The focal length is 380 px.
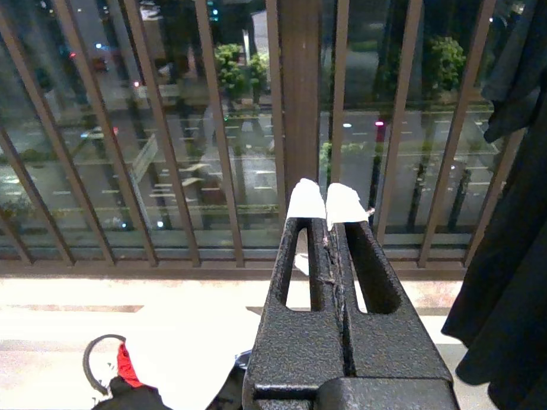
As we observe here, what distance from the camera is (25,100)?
838 mm

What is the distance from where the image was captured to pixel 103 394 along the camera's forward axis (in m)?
0.86

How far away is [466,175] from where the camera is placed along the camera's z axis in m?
0.89

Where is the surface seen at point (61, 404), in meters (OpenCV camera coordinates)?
(-0.629, 0.593, 1.166)

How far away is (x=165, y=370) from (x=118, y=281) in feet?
1.48

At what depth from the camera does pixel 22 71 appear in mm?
788

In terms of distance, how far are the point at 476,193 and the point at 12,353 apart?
1.51m

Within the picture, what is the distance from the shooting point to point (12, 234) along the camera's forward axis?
3.602ft

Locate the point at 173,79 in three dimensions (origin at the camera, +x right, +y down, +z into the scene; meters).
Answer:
(-0.199, -0.253, 0.787)

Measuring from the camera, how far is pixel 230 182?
36.86 inches

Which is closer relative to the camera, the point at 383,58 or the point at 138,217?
the point at 383,58

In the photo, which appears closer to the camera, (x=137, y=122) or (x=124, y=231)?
(x=137, y=122)

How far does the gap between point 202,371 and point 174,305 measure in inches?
6.04

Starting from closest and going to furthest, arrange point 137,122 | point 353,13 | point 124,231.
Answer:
point 353,13 → point 137,122 → point 124,231

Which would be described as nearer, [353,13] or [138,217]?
[353,13]

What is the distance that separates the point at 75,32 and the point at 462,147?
81.3 cm

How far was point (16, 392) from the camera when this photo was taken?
1.21 meters

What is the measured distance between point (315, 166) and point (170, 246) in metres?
0.51

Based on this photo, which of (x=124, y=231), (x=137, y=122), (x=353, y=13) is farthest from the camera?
(x=124, y=231)

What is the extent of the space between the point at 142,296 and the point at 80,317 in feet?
0.90

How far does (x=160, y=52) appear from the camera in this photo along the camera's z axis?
754 mm

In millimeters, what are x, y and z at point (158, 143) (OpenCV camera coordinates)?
(-260, -140, 892)

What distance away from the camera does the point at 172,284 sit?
1.15m
